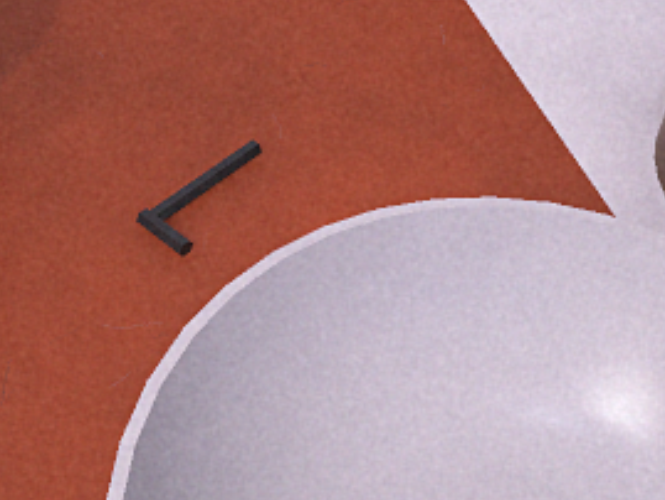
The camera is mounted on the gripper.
dist the bowl at (517, 483) to point (60, 231): 14.6 cm
point (552, 417) → the hex key at (189, 196) length: 12.3 cm
depth order the hex key at (189, 196) vs the bowl at (517, 483) - farther: the hex key
point (60, 231) camera range: 32.2 cm
point (520, 305) camera depth: 28.1 cm
